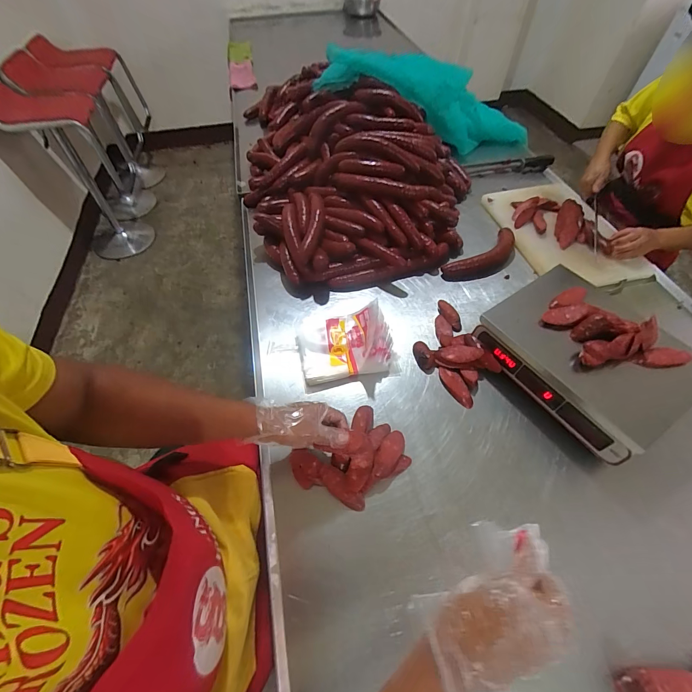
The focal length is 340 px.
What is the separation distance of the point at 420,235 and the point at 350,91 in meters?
0.575

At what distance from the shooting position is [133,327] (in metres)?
1.814

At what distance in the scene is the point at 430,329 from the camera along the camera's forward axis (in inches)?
32.20

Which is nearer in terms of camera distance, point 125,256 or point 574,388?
point 574,388

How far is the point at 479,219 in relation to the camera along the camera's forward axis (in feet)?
3.403

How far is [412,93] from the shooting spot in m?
1.106

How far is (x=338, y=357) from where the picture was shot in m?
0.744

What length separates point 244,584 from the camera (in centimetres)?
46.9

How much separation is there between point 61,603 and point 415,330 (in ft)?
2.365

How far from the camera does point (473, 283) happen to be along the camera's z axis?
904 mm

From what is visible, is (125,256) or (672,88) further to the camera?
(125,256)

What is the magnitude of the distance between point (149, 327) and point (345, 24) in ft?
7.348

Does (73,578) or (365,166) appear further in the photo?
(365,166)

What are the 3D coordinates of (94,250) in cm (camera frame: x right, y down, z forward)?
(-151.7, -57.7, 205.1)

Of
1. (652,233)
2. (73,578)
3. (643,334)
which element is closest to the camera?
(73,578)

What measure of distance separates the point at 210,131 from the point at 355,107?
5.534ft

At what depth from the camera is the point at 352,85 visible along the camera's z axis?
1075 millimetres

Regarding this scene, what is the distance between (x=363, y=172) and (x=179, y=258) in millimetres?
1493

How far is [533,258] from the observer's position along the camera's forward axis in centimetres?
94.9

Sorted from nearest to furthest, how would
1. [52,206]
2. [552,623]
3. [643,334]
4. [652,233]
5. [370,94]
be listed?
[552,623] → [643,334] → [652,233] → [370,94] → [52,206]

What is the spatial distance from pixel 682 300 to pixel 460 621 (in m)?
0.945

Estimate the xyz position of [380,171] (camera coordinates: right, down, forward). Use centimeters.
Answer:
(9.6, -48.2, 93.5)

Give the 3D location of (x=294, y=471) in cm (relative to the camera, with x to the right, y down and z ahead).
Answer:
(-9.5, 23.3, 63.0)
